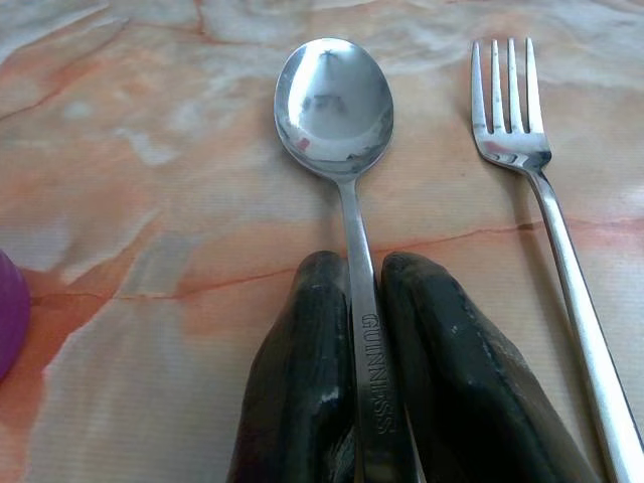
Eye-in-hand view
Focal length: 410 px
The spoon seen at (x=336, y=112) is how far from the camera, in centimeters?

14.0

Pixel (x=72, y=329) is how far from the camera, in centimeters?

10.9

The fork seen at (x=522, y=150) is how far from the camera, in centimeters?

13.2

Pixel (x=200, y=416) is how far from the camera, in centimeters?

9.4

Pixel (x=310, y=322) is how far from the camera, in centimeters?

7.1

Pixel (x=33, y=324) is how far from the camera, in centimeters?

10.9

